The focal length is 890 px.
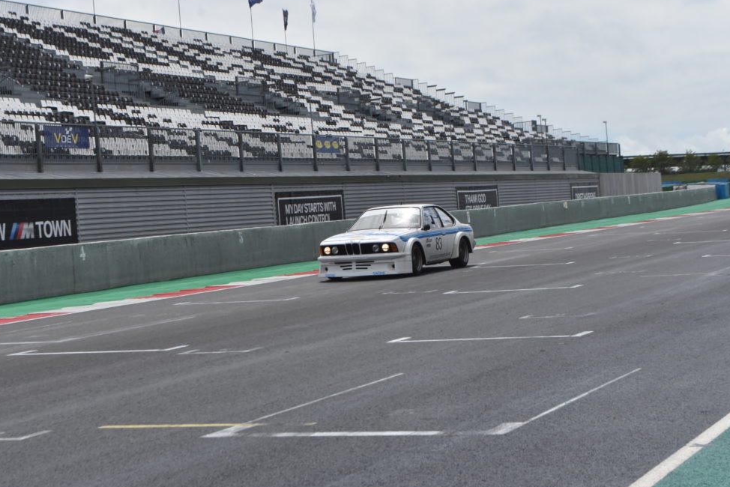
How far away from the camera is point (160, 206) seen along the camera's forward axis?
80.5 feet

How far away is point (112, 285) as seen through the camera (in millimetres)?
19253

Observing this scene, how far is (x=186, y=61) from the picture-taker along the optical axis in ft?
160

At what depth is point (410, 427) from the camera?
571 cm

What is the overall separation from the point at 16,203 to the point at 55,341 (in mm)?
10144

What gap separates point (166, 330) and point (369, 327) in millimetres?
2891

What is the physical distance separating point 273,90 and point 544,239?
22.7 m

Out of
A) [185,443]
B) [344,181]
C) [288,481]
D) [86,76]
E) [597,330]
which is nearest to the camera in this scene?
[288,481]

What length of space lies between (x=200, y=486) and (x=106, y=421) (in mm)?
2020

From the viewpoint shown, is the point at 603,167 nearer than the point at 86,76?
No

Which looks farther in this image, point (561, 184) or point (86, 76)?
point (561, 184)

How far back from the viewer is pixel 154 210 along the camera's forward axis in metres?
24.3

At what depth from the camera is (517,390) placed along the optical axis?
6641mm

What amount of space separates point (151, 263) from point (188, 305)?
5.62 meters

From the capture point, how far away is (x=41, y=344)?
1116 centimetres

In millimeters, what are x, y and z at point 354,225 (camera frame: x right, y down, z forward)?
(-214, -373, 18859)

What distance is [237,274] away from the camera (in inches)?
854

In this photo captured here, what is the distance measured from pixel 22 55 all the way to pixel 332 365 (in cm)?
3317

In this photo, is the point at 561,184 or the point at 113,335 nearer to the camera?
the point at 113,335

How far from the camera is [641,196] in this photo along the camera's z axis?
1865 inches

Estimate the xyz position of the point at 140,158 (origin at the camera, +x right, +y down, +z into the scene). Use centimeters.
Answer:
(-612, -232, 2428)

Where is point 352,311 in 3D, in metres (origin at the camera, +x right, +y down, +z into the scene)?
(-0.17, 0.95, 12.49)

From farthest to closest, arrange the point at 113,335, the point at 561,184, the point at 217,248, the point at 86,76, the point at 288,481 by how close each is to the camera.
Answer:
the point at 561,184 > the point at 86,76 > the point at 217,248 > the point at 113,335 > the point at 288,481
